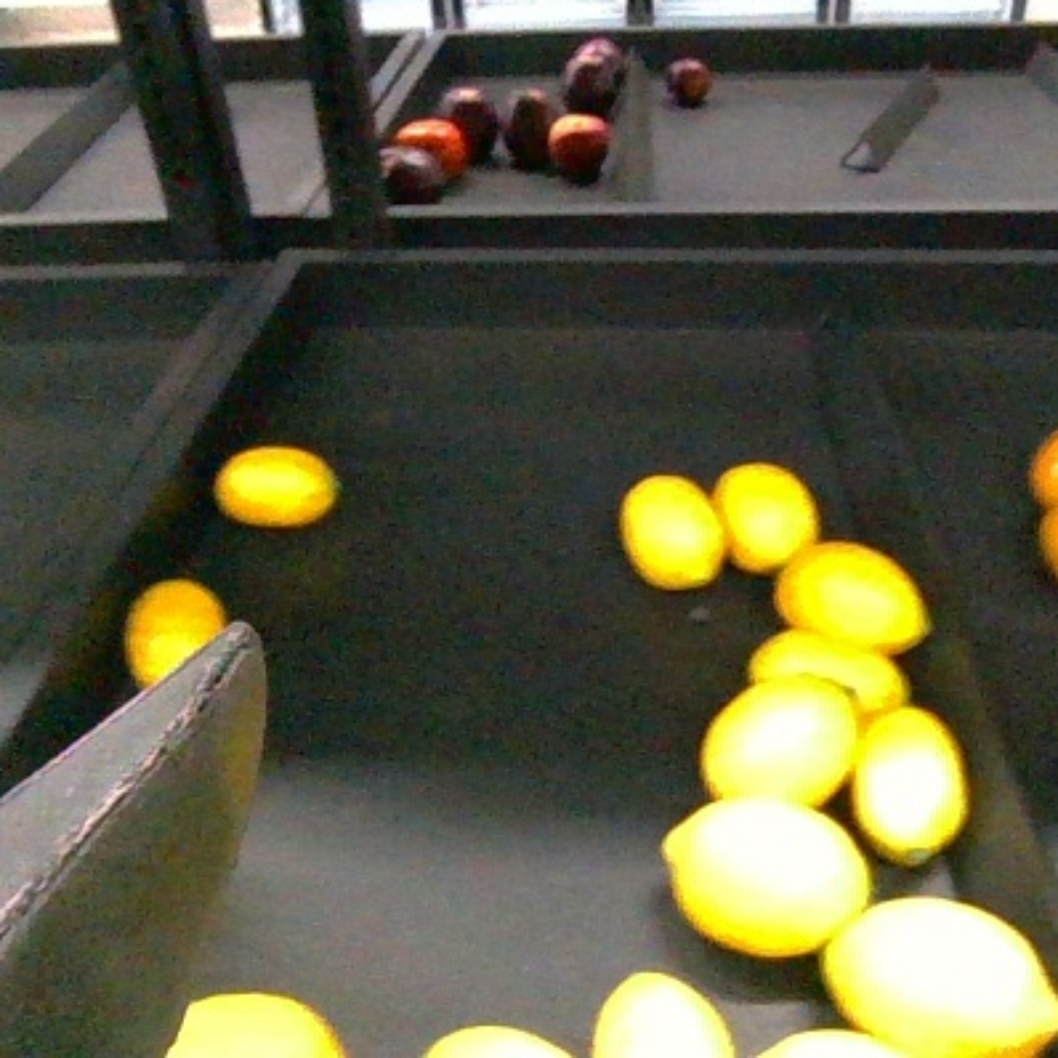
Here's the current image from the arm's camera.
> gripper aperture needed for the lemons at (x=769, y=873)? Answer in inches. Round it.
3 in.
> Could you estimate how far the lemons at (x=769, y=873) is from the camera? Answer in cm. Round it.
46 cm.
